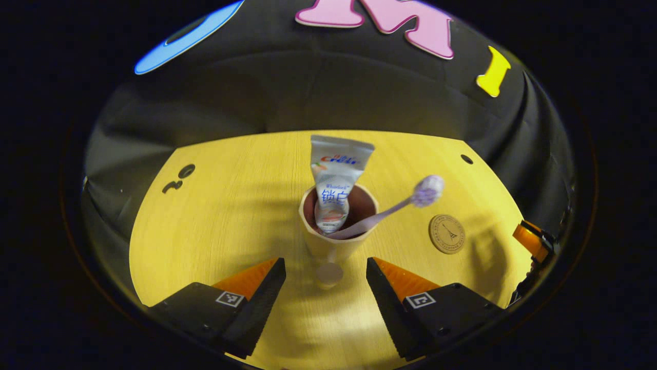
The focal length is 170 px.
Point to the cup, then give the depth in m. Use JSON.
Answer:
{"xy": [335, 246], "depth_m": 0.133}

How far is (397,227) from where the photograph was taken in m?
0.234

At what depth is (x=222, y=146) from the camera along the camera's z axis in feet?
1.180

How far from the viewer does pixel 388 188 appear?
11.39 inches

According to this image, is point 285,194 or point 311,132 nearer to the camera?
point 285,194

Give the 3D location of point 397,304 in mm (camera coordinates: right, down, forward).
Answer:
(41, 77, 66)

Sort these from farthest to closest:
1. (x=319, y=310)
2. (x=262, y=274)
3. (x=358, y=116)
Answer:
1. (x=358, y=116)
2. (x=319, y=310)
3. (x=262, y=274)

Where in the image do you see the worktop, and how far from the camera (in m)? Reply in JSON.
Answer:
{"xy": [231, 216], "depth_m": 0.229}

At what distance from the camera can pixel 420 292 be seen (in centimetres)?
7.2

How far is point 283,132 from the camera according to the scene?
0.408 metres

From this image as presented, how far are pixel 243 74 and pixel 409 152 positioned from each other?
431 millimetres

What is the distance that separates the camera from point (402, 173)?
32.0cm

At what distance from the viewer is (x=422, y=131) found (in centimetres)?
42.7

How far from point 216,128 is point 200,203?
0.218 m

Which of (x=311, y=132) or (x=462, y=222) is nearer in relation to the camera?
(x=462, y=222)

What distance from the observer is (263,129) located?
35.9cm

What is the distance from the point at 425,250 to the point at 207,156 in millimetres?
518

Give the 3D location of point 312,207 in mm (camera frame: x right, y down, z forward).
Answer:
(-14, 22, 163)

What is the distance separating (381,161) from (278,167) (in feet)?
0.720
